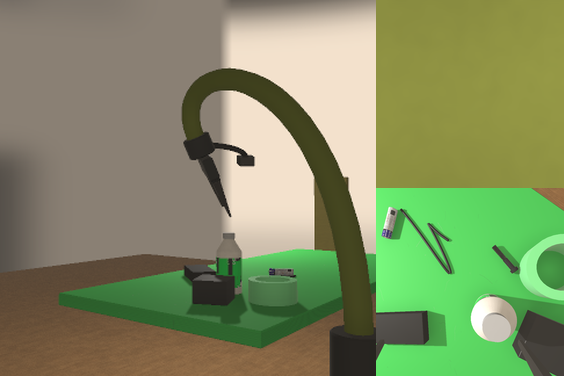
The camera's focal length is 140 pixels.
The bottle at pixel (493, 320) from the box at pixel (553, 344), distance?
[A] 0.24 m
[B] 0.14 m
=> [B]
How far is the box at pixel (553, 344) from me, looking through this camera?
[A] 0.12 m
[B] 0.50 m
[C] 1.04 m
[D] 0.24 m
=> [D]
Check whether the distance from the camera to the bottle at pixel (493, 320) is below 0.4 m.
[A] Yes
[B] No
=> [A]
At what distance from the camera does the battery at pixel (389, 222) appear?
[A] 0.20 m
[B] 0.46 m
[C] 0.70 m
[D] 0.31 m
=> [D]
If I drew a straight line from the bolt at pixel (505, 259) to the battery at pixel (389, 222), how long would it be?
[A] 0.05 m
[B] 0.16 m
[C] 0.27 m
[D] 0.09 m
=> [C]
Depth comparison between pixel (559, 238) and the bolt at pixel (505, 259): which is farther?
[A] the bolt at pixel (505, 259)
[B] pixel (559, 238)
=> [A]
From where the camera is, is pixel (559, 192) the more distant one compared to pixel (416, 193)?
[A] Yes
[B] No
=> [A]
